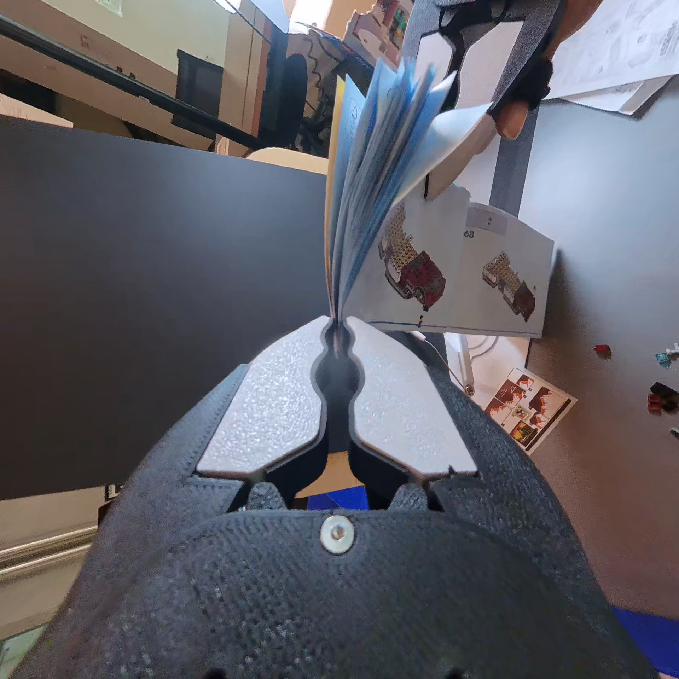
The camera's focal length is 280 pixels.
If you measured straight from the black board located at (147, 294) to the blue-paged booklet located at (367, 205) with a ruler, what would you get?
roughly 194 millimetres
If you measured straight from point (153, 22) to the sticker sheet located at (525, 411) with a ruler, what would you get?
roughly 5329 millimetres
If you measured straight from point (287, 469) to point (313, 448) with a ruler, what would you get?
roughly 8 millimetres
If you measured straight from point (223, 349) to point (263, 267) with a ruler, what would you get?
roughly 85 millimetres
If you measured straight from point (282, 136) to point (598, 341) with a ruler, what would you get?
roughly 1877 millimetres
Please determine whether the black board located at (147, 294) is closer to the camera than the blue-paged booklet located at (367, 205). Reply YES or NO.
NO
